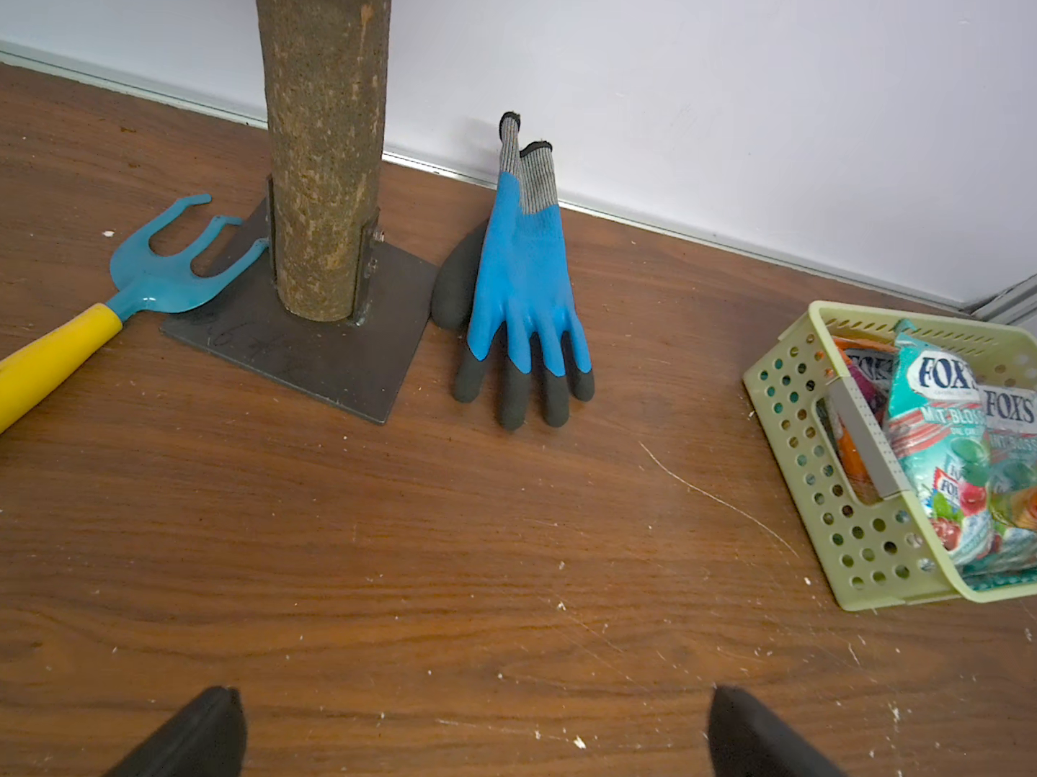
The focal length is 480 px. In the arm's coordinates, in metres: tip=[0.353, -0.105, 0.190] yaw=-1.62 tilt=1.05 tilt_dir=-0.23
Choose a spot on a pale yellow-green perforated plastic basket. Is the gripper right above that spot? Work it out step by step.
Pale yellow-green perforated plastic basket: at (883, 557)
Where the gripper would land: (362, 726)
Error right in the image: about 0.327 m
Error up in the image: about 0.090 m
Image right, in the arm's axes = (cos(yaw), sin(yaw)) = (cos(-1.62), sin(-1.62)) = (-0.049, -0.999)
Image up, in the arm's axes = (-sin(yaw), cos(yaw)) = (0.999, -0.049)
Move = error right * image right + error up * image up = 0.327 * (-0.049, -0.999) + 0.090 * (0.999, -0.049) = (0.074, -0.331) m
Target = tip + move = (0.353, -0.105) + (0.074, -0.331) = (0.427, -0.436) m
Distance to move = sqrt(0.074^2 + (-0.331)^2) = 0.339 m
Lined up (within 0.02 m)? 0.339 >= 0.02, so no
